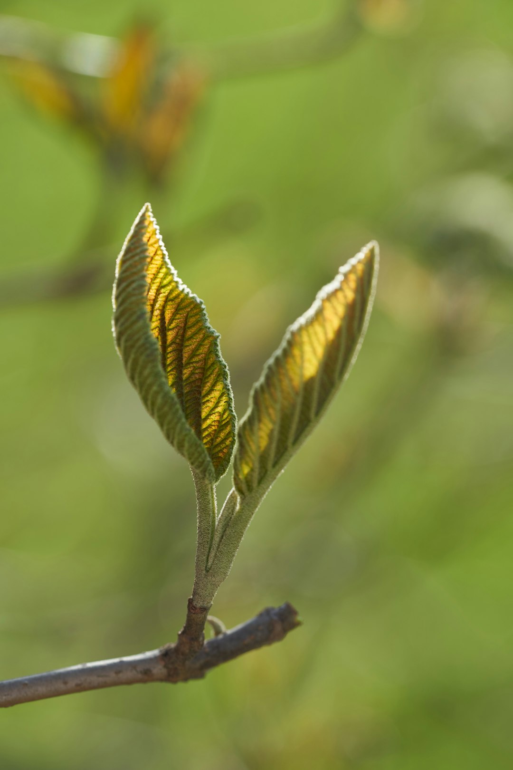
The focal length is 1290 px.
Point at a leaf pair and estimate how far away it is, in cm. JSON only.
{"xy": [203, 375], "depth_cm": 20.9}
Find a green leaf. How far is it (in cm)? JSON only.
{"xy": [173, 352], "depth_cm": 20.9}
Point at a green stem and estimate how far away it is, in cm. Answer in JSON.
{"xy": [204, 536], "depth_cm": 20.6}
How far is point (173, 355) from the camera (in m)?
0.209
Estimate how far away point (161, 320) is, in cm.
20.7
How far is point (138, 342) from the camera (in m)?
0.189
